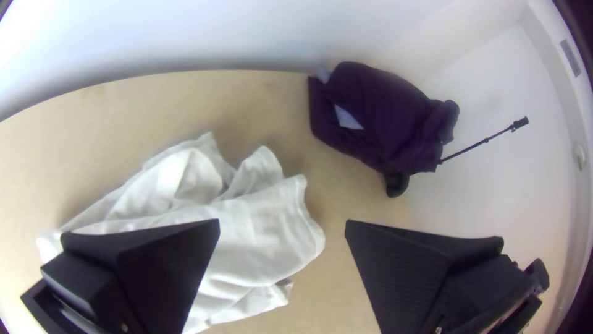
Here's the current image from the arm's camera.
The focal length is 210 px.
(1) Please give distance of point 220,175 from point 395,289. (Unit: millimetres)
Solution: Just about 229 mm.
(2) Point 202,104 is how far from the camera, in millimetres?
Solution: Looks like 295 mm.
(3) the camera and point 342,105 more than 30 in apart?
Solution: no
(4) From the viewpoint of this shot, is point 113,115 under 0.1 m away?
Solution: no
